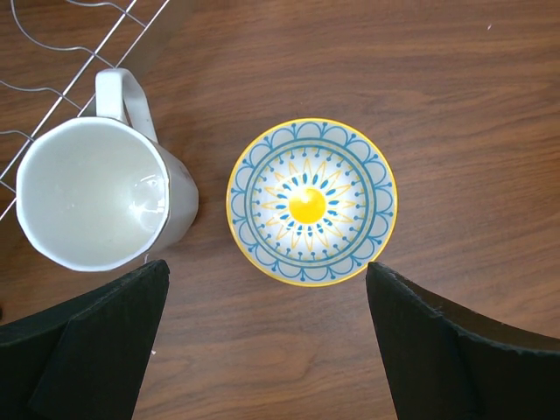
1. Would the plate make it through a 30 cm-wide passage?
Yes.
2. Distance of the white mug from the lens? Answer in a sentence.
The camera sees the white mug at a depth of 25.5 cm.
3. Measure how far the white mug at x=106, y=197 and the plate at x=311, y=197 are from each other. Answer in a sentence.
The plate at x=311, y=197 lies at a distance from the white mug at x=106, y=197 of about 16.0 cm.
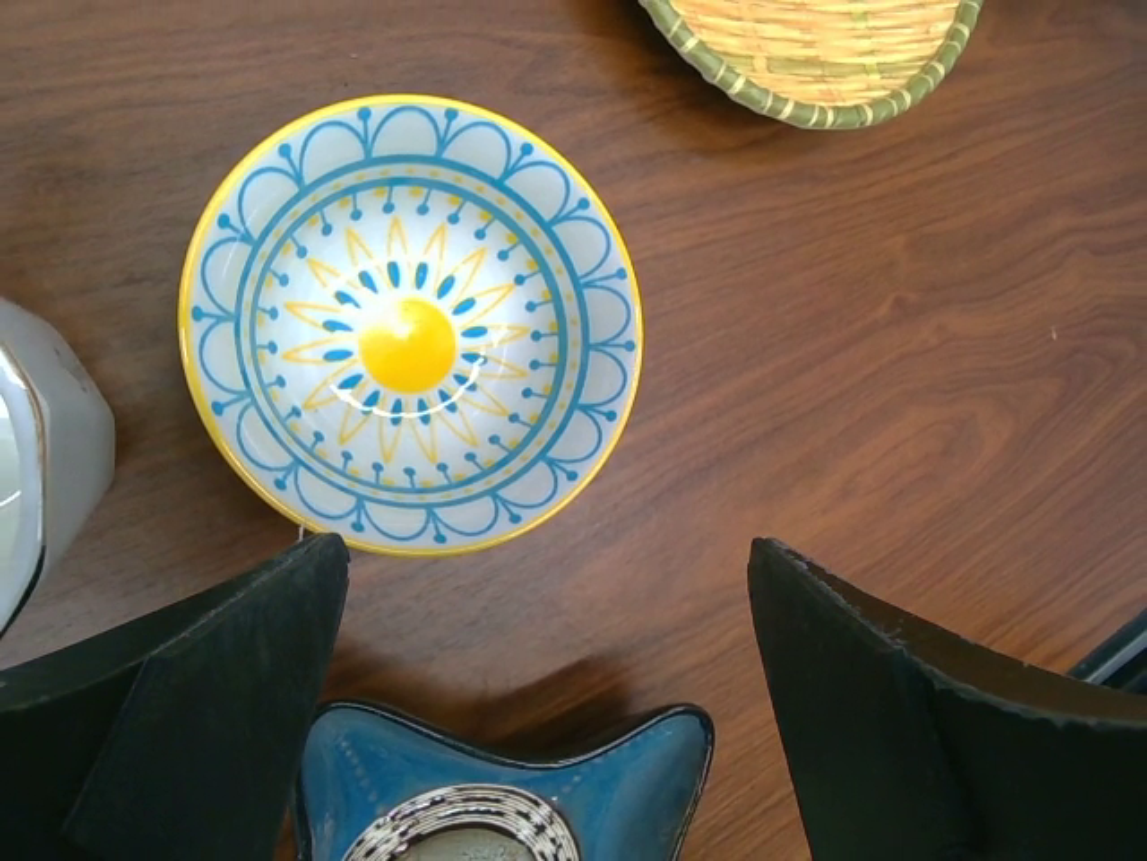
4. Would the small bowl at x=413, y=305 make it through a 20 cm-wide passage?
Yes.
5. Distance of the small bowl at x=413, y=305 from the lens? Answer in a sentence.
The camera sees the small bowl at x=413, y=305 at a depth of 22.4 cm.
